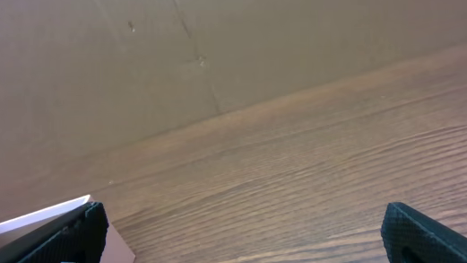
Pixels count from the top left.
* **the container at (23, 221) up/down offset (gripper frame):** 0.176 meters down
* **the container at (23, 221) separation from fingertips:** 0.349 meters
